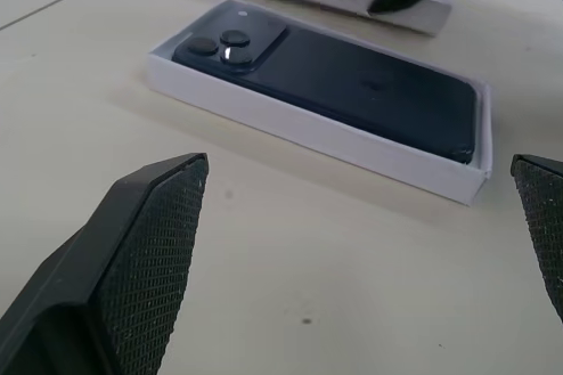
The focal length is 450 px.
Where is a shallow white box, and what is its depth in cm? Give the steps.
Location: (296, 122)
Edge pixels: (169, 39), (490, 149)
Size in pixels = √((490 − 169)² + (149 − 39)²) = 339 px
Actual size ≈ 16.9 cm
Depth = focal length × actual size / size in pixels = 450 × 16.9 / 339 = 22.4 cm
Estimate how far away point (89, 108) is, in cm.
20.7
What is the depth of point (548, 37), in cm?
41.7
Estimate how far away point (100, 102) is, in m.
0.21
